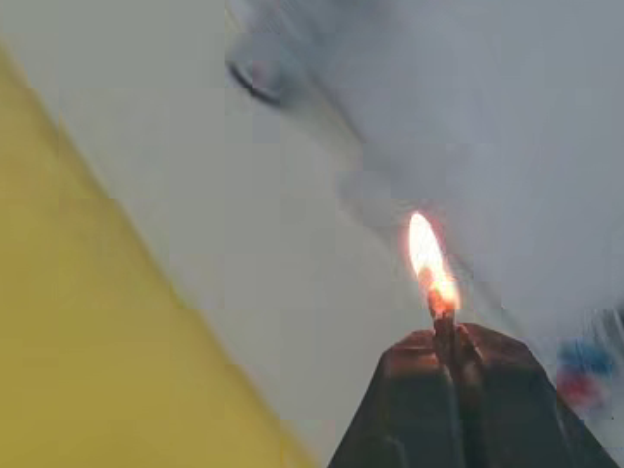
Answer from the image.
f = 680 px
Operator: Less than 5 centimeters between the lens and point (393, 385)? Yes or no?
Robot: No
Operator: From where the camera is, is the match near (441, 318) the more distant one compared to point (469, 420)? Yes or no?
Robot: Yes
Operator: How far back from the lens is point (427, 398)? Measure in centimeters. Digits only.
Robot: 7.2
Operator: Give the depth of point (443, 394) relative to the camera. Measure in centimeters. Digits only.
Robot: 7.3
Operator: quick q: point (355, 430) under 3.9 centimeters from the cam? Yes or no?
Robot: No
Operator: What distance is point (500, 370) from the camera at? Measure in centimeters. Digits only.
Robot: 7.6
Operator: Give the depth of point (457, 363) relative to the camera. Measure in centimeters. Digits only.
Robot: 8.2
